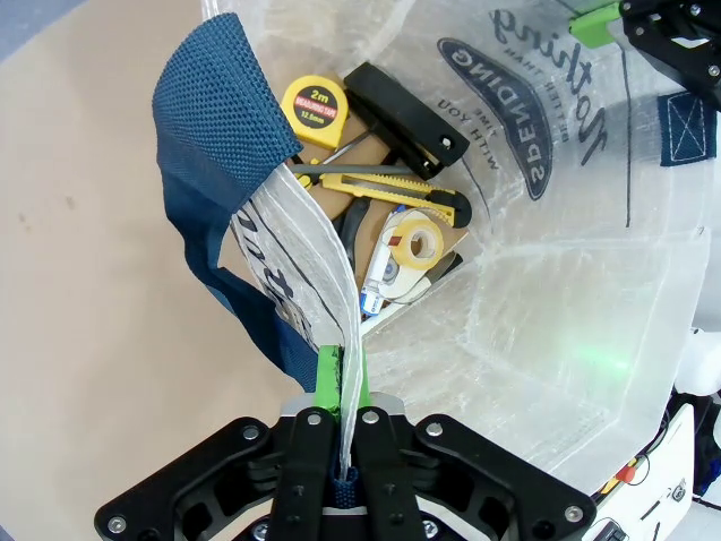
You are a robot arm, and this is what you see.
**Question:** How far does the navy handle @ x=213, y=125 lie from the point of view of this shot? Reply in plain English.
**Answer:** Looking through the camera, the navy handle @ x=213, y=125 is about 10.9 cm away.

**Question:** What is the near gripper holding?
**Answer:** The edge of a bag

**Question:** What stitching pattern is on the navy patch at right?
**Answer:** A square with an X

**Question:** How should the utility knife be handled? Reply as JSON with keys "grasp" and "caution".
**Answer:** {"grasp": "hold it by the handle body", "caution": "keep the blade retracted and avoid the blade end"}

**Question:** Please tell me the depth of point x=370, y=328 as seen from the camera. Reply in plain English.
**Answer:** The camera sees point x=370, y=328 at a depth of 41.1 cm.

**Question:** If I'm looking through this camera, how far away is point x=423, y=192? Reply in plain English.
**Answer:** The depth of point x=423, y=192 is 40.9 cm.

